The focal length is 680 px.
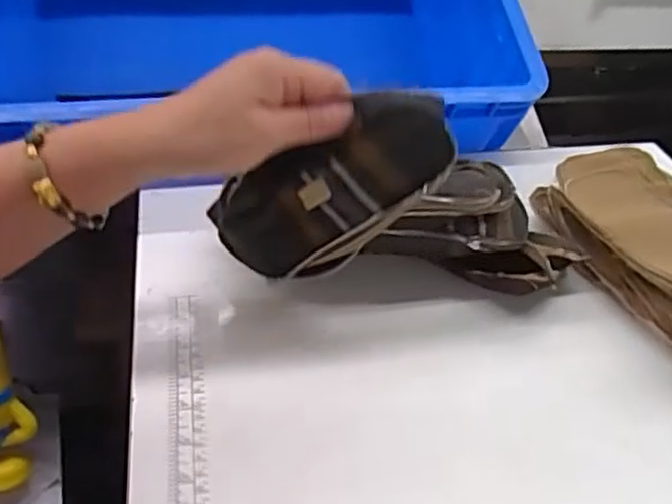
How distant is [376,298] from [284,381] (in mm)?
104

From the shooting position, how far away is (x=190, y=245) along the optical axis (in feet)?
1.785

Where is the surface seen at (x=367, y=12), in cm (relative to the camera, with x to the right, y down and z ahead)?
(4.3, -32.7, 91.3)

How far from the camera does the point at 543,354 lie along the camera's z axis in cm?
48.3

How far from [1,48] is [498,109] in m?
0.557

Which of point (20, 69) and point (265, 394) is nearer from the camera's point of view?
point (265, 394)

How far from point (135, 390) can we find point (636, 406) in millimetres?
330

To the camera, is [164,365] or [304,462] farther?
[164,365]

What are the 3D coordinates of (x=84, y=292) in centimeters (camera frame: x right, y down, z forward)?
(-36.2, 5.7, 98.0)

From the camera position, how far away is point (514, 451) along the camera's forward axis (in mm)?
424

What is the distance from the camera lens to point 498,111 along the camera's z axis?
2.102ft

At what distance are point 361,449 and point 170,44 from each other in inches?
24.98

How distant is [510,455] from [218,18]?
2.172 feet

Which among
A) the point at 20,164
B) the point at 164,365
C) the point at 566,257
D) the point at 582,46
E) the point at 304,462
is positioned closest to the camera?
the point at 20,164

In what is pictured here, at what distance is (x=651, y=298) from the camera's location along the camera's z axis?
0.495 metres

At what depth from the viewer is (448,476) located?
1.325 ft

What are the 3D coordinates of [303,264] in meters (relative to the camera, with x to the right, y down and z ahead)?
(-0.023, 0.008, 0.470)

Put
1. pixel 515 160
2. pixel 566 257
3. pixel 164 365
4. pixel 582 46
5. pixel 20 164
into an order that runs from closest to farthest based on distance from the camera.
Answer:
pixel 20 164 < pixel 164 365 < pixel 566 257 < pixel 515 160 < pixel 582 46

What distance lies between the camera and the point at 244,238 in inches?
18.92

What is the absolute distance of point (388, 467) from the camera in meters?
0.406

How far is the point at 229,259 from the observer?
536mm

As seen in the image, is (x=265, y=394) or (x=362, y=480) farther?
(x=265, y=394)

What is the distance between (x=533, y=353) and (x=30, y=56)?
0.678m
